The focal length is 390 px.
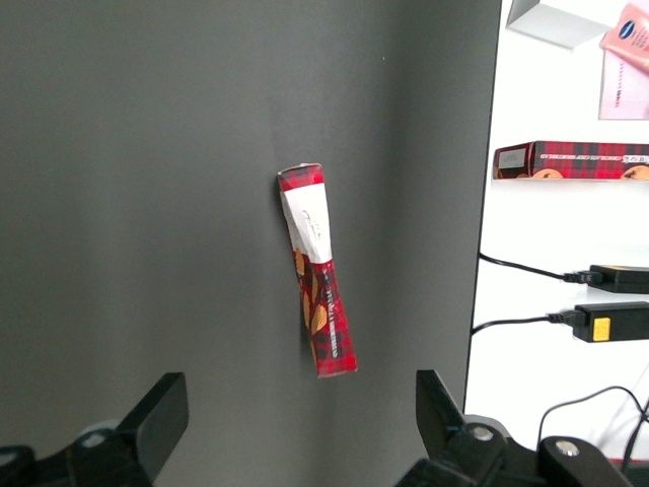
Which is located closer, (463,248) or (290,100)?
(290,100)

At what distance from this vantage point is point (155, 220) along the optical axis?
17.96 inches

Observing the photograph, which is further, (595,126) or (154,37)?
(595,126)

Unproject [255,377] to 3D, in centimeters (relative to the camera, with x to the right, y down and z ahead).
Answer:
(-9.2, 16.3, 49.6)

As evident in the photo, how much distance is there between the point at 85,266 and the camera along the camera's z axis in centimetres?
45.5

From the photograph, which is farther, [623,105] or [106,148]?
[623,105]

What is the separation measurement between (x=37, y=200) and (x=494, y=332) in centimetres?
58.2

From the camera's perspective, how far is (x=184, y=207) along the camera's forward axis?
1.501 ft

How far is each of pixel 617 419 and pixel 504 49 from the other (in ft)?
1.77

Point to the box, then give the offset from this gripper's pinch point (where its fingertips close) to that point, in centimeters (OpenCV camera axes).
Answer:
[316,272], offset (0.2, -3.0, 21.6)

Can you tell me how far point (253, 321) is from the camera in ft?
1.59

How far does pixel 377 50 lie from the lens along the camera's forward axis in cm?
45.6

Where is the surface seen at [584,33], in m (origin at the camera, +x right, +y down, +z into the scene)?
(0.300, -0.251, 0.457)

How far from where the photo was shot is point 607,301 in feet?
1.76

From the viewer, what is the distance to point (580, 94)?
493 mm

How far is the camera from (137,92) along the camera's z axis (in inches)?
17.12

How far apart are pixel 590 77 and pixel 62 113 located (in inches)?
24.77

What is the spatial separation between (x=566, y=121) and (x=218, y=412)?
1.888 ft
